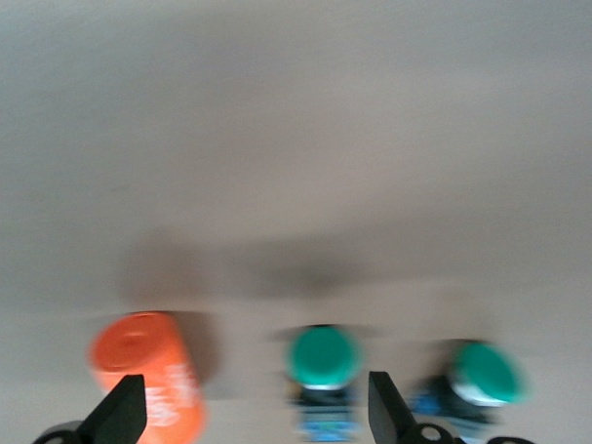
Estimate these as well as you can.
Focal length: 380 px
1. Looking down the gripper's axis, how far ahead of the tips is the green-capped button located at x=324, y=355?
4.6 cm
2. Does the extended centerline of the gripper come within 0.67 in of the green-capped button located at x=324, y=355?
no
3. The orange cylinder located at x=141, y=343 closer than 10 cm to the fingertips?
yes
